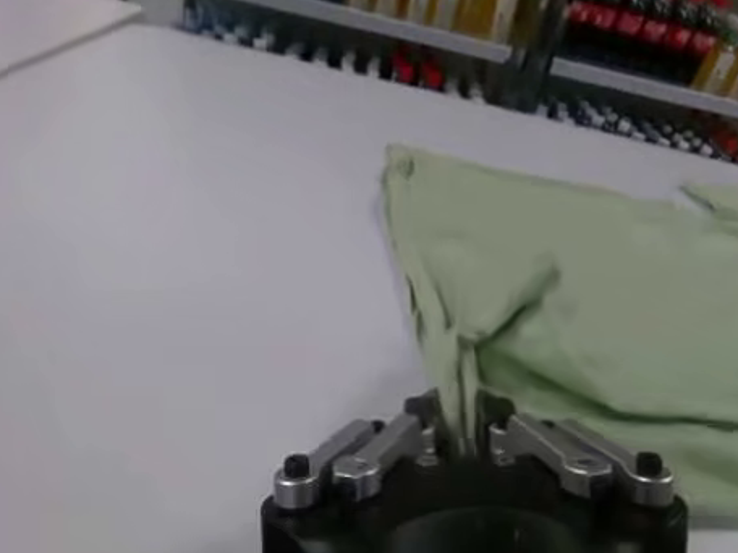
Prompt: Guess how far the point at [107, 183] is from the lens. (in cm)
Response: Around 34.6 cm.

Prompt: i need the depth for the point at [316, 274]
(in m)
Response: Around 0.309 m.

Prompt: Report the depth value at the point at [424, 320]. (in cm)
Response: Around 28.5 cm.

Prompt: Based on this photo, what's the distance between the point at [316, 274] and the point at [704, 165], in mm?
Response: Around 565 mm.

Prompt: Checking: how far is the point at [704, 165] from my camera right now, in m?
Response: Around 0.622 m.

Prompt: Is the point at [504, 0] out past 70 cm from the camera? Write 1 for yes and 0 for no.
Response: 1

